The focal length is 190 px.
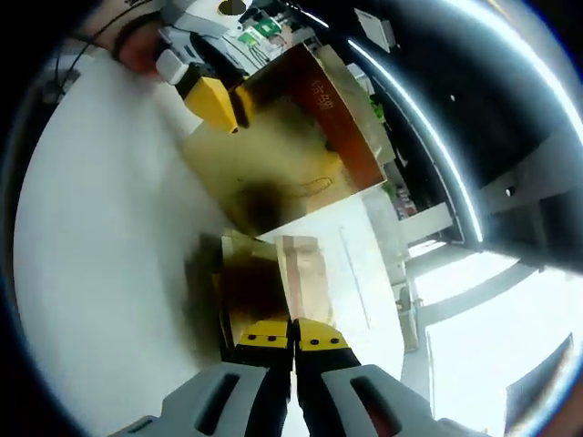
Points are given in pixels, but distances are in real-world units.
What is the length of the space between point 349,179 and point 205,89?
126mm

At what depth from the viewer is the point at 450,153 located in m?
2.77

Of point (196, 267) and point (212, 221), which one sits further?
point (212, 221)

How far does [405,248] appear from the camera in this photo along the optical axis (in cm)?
105.6

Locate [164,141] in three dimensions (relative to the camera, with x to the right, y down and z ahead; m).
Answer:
(-0.134, -0.081, 0.140)

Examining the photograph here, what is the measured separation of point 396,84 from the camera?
9.907 feet

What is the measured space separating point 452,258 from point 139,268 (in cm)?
492.4

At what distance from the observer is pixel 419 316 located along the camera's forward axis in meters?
1.89

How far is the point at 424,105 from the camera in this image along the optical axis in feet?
8.85

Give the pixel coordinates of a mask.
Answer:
[301, 269]

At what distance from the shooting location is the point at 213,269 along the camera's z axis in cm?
15.1

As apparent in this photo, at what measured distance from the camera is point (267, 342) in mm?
77

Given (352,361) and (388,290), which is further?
(388,290)

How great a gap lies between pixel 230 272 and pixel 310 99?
0.433ft

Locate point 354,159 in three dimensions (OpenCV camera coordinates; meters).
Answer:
(0.039, -0.047, 0.132)

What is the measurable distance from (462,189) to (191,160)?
170.79 inches

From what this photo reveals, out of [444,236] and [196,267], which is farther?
[444,236]

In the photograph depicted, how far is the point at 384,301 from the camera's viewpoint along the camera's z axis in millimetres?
705
